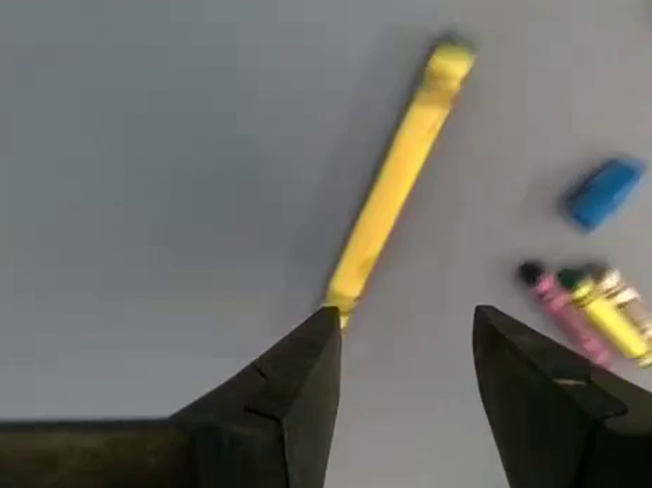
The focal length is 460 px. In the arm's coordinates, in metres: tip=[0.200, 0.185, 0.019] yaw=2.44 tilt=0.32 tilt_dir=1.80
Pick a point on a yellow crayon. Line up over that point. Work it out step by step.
Yellow crayon: pixel (392, 182)
Spot straight below the gripper: (383, 269)
Error right in the picture: about -0.001 m
Error up in the picture: about 0.029 m
Picture right, in the arm's axes = (cos(yaw), sin(yaw)) = (cos(2.44), sin(2.44)) = (-0.764, 0.645)
Picture up, in the arm's axes = (-sin(yaw), cos(yaw)) = (-0.645, -0.764)
Move = error right * picture right + error up * picture up = -0.001 * (-0.764, 0.645) + 0.029 * (-0.645, -0.764) = (-0.018, -0.023) m
Target = tip + move = (0.200, 0.185) + (-0.018, -0.023) = (0.182, 0.162) m
Distance to move = sqrt((-0.018)^2 + (-0.023)^2) = 0.029 m
Already lined up (within 0.02 m)? 0.029 >= 0.02, so no
